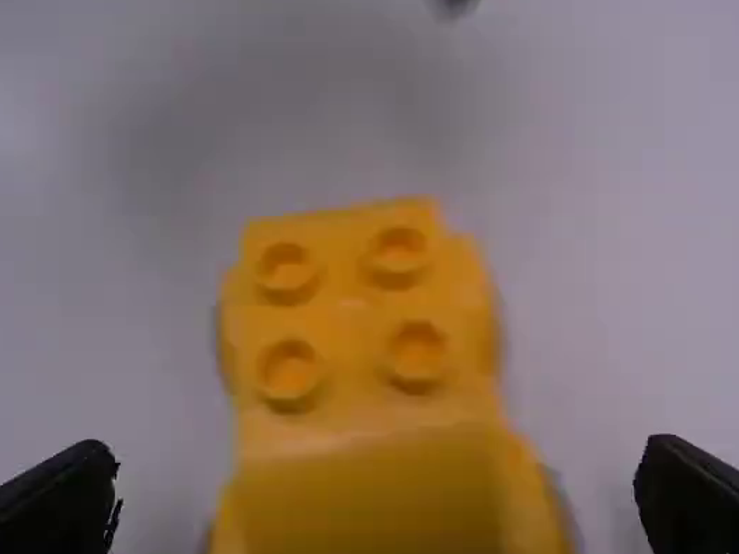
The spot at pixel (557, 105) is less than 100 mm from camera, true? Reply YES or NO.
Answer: NO.
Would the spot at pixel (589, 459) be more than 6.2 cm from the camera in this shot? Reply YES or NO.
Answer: YES.
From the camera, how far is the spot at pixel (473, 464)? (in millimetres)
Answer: 85 mm.
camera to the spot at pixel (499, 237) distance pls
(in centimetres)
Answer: 16.2 cm.
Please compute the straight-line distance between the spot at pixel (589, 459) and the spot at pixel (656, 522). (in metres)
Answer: 0.035 m.
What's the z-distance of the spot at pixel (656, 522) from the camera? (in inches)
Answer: 3.5 in.
